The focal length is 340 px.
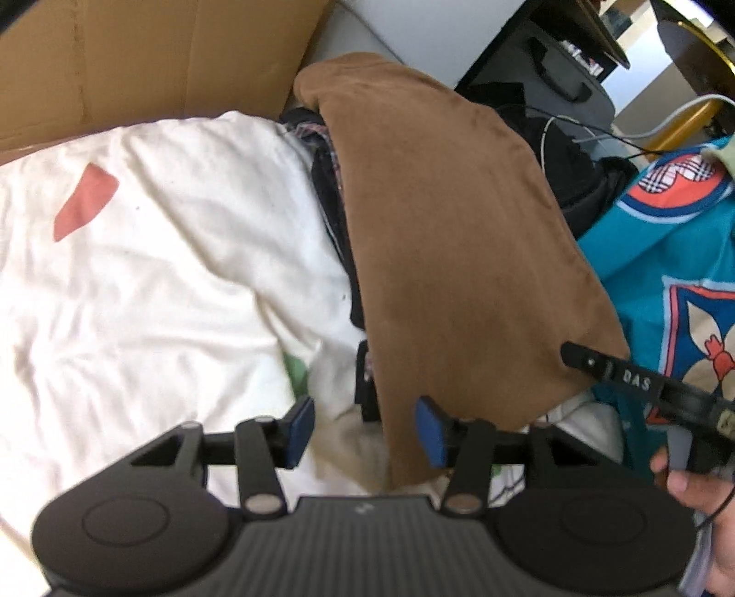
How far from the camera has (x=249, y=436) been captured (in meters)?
0.088

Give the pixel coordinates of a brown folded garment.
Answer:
[450, 239]

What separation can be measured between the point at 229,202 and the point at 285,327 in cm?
11.1

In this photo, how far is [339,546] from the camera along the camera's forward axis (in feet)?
0.157

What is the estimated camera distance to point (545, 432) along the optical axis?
0.282 ft

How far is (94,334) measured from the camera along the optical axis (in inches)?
6.55

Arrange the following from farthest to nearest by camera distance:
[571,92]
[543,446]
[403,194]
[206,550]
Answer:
[571,92]
[403,194]
[543,446]
[206,550]

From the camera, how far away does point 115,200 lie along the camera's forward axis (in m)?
0.202

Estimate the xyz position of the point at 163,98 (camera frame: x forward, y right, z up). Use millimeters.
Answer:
(239, -201, 217)

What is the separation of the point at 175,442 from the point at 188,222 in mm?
187

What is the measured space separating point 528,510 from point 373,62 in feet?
1.088

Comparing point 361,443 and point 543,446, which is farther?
point 361,443

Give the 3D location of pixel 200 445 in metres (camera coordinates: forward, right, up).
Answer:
(0.083, -0.047, -0.037)

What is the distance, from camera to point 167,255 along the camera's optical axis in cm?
20.3

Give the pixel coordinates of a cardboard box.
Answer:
[138, 60]

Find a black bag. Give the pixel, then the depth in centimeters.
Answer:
(561, 78), 46.3 centimeters

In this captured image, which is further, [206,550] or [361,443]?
[361,443]

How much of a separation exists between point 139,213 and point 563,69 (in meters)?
0.742

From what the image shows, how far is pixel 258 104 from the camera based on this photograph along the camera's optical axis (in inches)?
11.36

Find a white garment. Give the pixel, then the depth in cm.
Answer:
[152,257], 19.9 cm

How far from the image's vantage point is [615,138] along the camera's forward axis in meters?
0.545
